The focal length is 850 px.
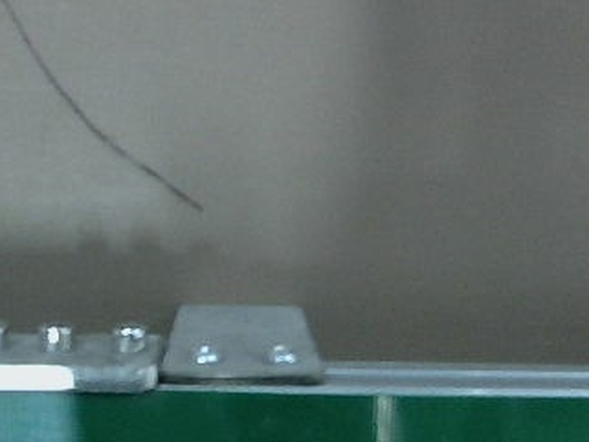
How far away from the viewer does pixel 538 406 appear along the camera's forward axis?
178mm

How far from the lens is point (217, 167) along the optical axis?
23.7 cm

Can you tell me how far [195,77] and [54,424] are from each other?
0.11 meters

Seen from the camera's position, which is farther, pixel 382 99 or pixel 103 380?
pixel 382 99

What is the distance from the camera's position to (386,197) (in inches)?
9.50

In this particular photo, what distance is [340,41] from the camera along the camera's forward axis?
0.780 feet

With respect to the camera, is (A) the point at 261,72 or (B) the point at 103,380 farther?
(A) the point at 261,72

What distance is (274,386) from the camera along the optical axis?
0.17 m

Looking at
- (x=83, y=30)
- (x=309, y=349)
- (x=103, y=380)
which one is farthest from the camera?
(x=83, y=30)

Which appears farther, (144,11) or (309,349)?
(144,11)

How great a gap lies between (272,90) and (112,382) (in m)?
0.10

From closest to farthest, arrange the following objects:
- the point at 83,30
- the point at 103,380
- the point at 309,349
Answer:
1. the point at 103,380
2. the point at 309,349
3. the point at 83,30

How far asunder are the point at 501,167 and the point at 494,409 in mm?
86

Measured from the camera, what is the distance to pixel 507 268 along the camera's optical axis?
244 millimetres

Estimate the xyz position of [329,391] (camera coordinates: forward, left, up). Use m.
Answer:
(0.174, -0.007, -0.035)

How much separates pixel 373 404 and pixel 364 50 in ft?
0.35

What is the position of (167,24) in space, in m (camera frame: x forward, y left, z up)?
(0.234, 0.034, 0.053)

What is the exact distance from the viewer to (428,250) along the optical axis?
243 millimetres

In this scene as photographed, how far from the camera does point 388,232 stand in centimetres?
24.2

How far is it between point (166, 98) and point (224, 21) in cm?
2.6

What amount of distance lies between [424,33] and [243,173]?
0.204 ft

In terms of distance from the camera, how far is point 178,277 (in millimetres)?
238

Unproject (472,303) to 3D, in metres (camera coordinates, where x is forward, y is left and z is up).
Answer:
(0.244, -0.051, -0.024)
